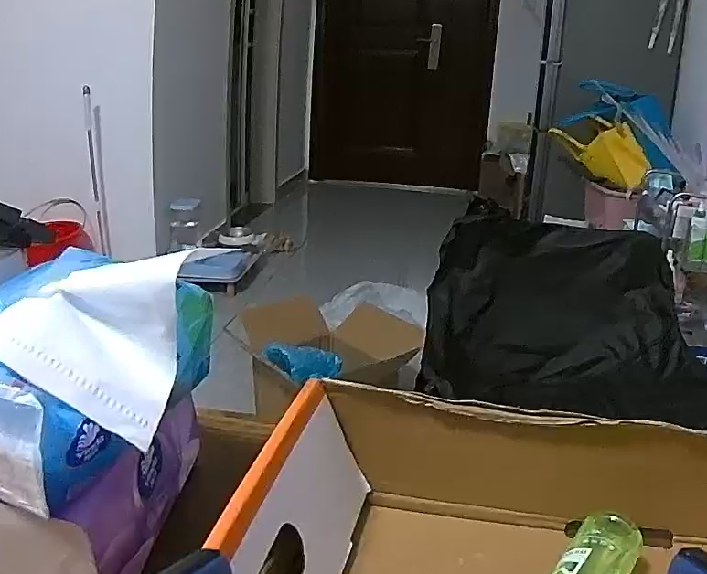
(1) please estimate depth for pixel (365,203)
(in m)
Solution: About 4.130 m
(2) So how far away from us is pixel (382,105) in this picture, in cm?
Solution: About 449.9 cm
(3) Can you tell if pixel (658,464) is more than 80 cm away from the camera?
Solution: No
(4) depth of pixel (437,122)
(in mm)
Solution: About 4477 mm
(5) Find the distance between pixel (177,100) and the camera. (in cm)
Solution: About 270.3 cm
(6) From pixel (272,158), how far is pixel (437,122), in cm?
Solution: About 123.0 cm
